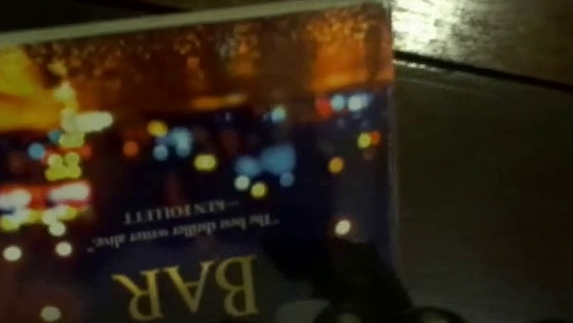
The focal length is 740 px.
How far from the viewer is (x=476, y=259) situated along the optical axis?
0.220 m

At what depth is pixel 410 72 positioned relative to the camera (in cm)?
20.1

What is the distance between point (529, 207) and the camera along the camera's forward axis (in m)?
0.220

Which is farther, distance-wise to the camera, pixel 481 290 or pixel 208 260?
pixel 481 290

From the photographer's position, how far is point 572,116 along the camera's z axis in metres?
0.216

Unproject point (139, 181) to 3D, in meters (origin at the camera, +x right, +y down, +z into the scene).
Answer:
(-0.031, 0.004, 0.154)

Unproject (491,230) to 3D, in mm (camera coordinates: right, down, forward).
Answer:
(59, 20, 219)

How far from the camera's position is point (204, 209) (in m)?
0.158

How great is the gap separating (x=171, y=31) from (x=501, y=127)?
10.5 centimetres

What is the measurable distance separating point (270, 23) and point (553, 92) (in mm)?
98

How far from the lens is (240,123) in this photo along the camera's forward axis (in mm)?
156

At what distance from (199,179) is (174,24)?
0.106ft

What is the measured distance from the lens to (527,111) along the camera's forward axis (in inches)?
8.35

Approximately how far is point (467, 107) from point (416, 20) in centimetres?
2.8

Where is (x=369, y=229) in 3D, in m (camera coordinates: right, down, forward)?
(0.018, 0.015, 0.167)

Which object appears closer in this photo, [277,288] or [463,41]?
[277,288]

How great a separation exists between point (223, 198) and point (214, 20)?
3.7 cm

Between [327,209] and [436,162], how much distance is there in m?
0.057

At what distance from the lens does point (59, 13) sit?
0.575ft

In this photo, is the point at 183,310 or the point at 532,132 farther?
the point at 532,132

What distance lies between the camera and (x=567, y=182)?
221 mm
